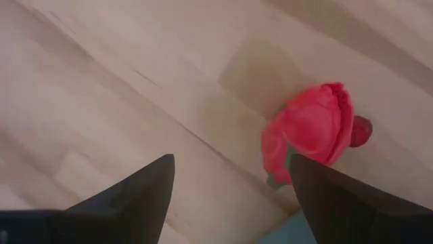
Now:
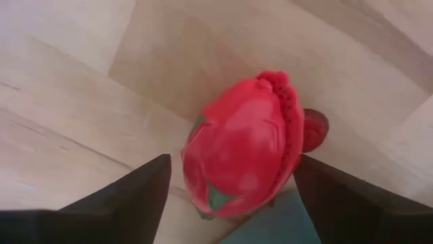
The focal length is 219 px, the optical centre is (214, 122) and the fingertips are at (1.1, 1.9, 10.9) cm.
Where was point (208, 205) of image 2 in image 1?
[284, 165]
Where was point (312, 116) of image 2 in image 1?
[359, 119]
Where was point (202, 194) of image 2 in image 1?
[280, 155]
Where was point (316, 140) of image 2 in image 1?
[362, 137]
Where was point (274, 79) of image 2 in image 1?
[333, 87]
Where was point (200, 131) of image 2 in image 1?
[283, 113]
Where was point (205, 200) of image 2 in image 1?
[282, 159]
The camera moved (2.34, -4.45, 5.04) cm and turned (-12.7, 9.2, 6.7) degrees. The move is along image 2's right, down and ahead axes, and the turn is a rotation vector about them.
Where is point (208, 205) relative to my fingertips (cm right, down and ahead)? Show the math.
Same point in image 1: (284, 165)
Lens distortion: small
Corrected for the turn = (284, 165) rotated by (12.7, -9.2, -6.7) degrees = (248, 109)
Parallax in y = 109 − 205 = -96 px
Pixels from centre = 109 − 122 = -13 px
Depth = (focal length × move down − pixels from centre × move ahead) ÷ parallax = (219 × (-4.45) − (-13) × 5.04) ÷ (-96) = (-974.55 − (-65.52)) ÷ (-96) = -909.03 ÷ (-96) = 9.5 cm
Right of the camera = (x − centre x) × depth ÷ focal length = (208 − 214) × 9.5 ÷ 219 = -0.3 cm
Down from the camera = (y − centre y) × depth ÷ focal length = (205 − 122) × 9.5 ÷ 219 = 3.6 cm
From the fingertips = (right, down, depth) − fingertips = (-0.3, 3.6, 9.5) − (1.1, 1.9, 10.9) = (-1.4, 1.7, -1.4) cm
Between the fingers? maybe
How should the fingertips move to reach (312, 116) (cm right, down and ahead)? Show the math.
Same point in image 1: (359, 119)
Lens distortion: small
Corrected for the turn = (359, 119) rotated by (12.7, -9.2, -6.7) degrees = (313, 58)
Parallax in y = 58 − 116 = -58 px
Pixels from centre = 58 − 122 = -64 px
Depth = (focal length × move down − pixels from centre × move ahead) ÷ parallax = (219 × (-4.45) − (-64) × 5.04) ÷ (-58) = (-974.55 − (-322.56)) ÷ (-58) = -651.99 ÷ (-58) = 11.2 cm
Right of the camera = (x − centre x) × depth ÷ focal length = (312 − 214) × 11.2 ÷ 219 = 5.0 cm
Down from the camera = (y − centre y) × depth ÷ focal length = (116 − 122) × 11.2 ÷ 219 = -0.3 cm
From the fingertips = (right, down, depth) − fingertips = (5.0, -0.3, 11.2) − (1.1, 1.9, 10.9) = (3.9, -2.2, 0.3) cm
Between the fingers? no
